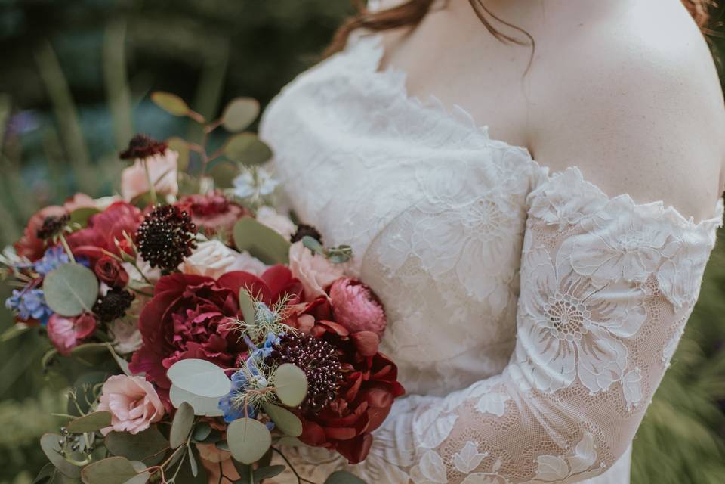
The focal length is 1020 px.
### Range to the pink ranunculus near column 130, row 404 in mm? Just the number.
684

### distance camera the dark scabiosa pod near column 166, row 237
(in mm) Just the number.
708

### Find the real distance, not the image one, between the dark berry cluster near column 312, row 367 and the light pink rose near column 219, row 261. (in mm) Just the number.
136

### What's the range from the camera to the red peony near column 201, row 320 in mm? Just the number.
679

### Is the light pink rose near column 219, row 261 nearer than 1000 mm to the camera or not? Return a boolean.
True

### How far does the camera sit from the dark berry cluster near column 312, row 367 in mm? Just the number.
648

